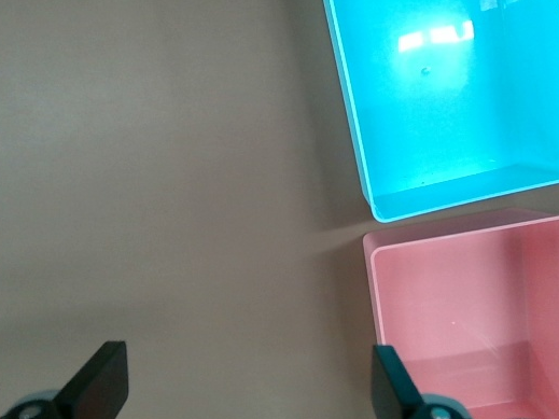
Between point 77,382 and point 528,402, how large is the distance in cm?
70.8

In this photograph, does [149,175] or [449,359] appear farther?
[449,359]

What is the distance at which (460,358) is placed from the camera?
0.615 meters

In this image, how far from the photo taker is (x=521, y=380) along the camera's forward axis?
622 mm

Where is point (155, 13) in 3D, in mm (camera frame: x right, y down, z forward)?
(-158, -250, 524)

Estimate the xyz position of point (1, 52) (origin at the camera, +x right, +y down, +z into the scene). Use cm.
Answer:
(-36.1, -20.5, 53.4)

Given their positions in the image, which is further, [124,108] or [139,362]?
[139,362]

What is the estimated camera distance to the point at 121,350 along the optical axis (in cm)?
14.4

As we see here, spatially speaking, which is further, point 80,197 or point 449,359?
point 449,359

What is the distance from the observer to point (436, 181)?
1.858 feet

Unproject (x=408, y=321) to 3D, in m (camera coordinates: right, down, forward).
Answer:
(0.187, 0.162, 0.604)

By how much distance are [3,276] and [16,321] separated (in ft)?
0.229

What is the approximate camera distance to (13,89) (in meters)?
0.543

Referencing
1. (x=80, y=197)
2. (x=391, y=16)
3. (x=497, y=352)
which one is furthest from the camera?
(x=497, y=352)

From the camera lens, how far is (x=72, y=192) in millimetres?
568

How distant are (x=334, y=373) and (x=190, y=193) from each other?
0.336 meters

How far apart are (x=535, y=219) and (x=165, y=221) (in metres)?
0.467

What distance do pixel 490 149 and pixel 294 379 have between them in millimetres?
429

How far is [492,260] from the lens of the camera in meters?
0.586

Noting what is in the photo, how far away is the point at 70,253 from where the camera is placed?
0.584 meters

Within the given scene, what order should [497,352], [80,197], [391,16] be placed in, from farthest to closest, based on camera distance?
[497,352], [80,197], [391,16]

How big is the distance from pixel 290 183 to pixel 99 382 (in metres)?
0.452

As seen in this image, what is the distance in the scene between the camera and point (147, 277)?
1.937 feet
